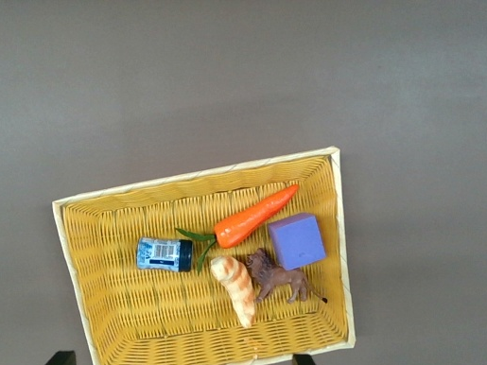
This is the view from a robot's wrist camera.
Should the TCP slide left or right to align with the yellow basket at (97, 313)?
left
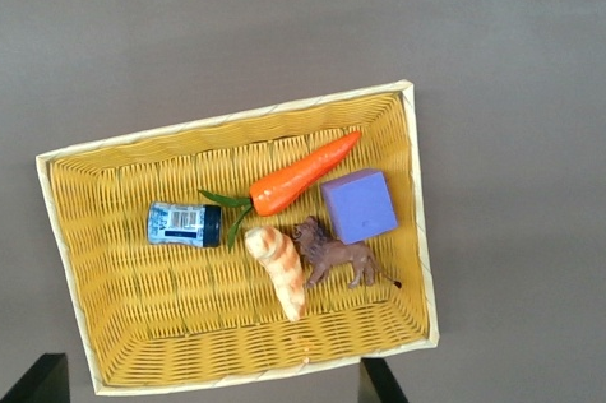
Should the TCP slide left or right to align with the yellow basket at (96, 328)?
left
